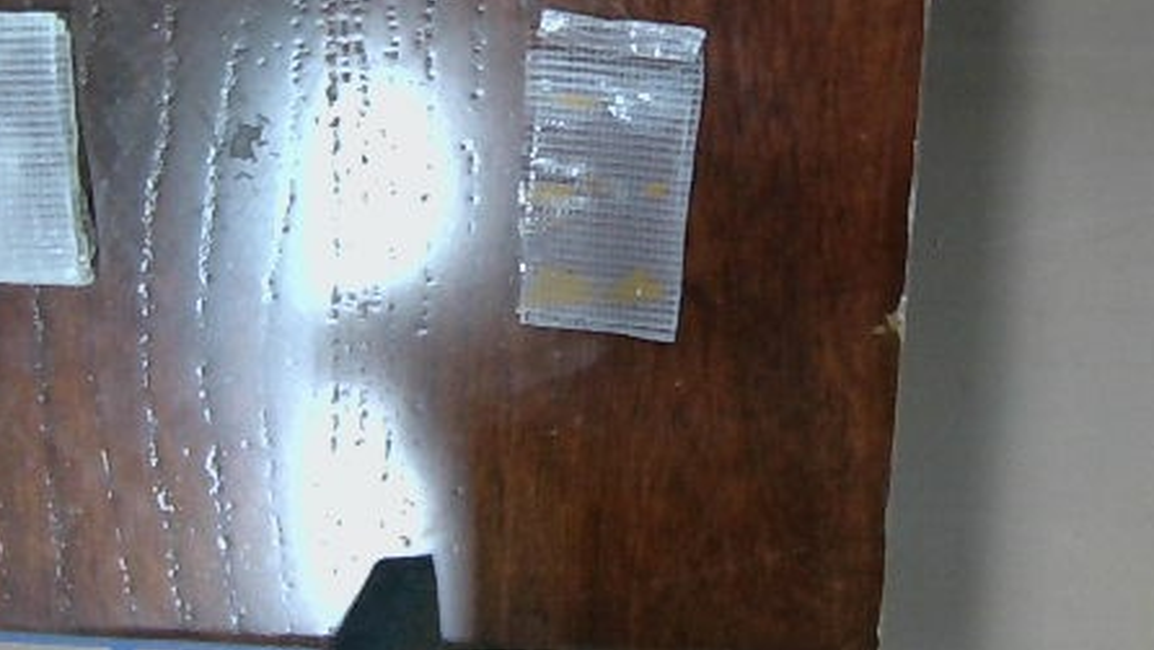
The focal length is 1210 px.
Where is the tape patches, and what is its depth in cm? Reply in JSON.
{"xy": [614, 211], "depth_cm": 23.2}
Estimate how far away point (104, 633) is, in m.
0.25
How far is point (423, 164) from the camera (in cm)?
23.3
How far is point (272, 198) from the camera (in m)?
0.23
